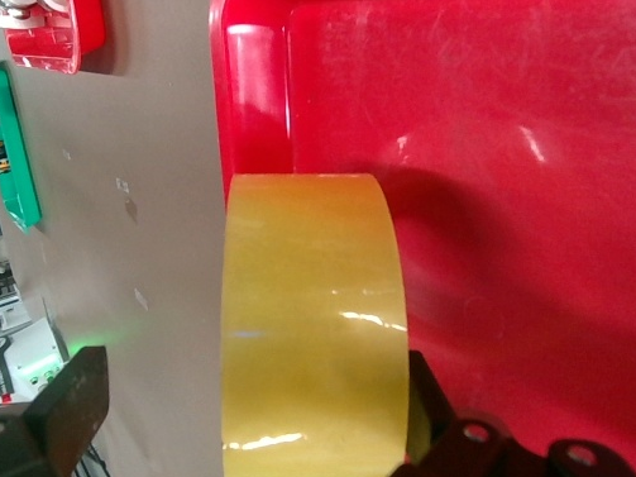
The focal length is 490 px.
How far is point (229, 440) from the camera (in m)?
0.126
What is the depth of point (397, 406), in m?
0.125
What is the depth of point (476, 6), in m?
0.154
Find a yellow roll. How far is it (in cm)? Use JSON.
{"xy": [315, 377], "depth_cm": 12.5}
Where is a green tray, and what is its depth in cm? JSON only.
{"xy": [12, 162], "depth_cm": 89.3}
